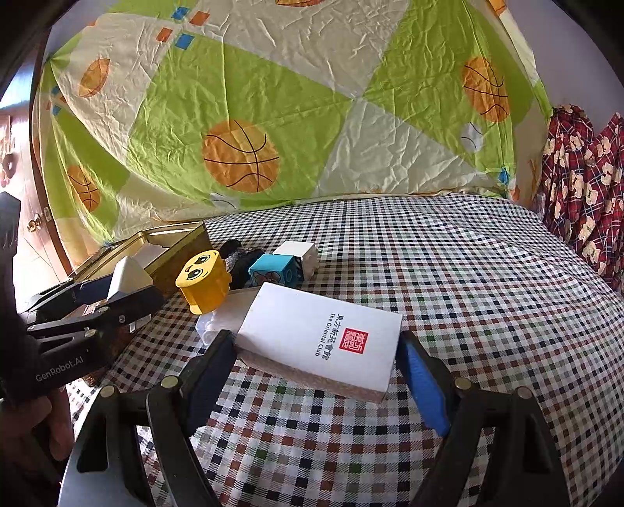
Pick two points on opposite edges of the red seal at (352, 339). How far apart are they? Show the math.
Physical size ~ 1.0 cm
Endpoints: (342, 337), (365, 343)
Size in the image = sqrt((365 - 342)**2 + (343 - 337)**2) = 24 px
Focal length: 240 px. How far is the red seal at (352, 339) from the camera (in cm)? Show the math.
Distance = focal length * physical size / size in the image = 240 * 1.0 / 24 = 10.0 cm
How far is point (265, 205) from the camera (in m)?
0.491
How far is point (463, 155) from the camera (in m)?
0.391
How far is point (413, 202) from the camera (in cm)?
41.9
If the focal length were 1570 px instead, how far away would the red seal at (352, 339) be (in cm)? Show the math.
Distance = focal length * physical size / size in the image = 1570 * 1.0 / 24 = 65.4 cm
